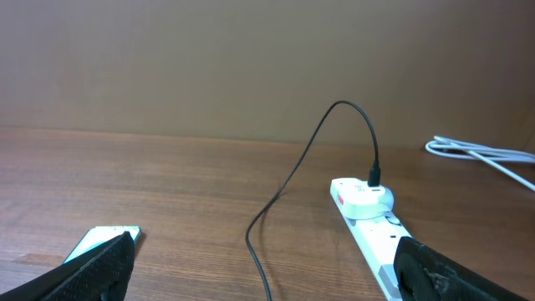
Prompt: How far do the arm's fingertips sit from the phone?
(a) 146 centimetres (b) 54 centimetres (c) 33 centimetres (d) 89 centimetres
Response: (c) 33 centimetres

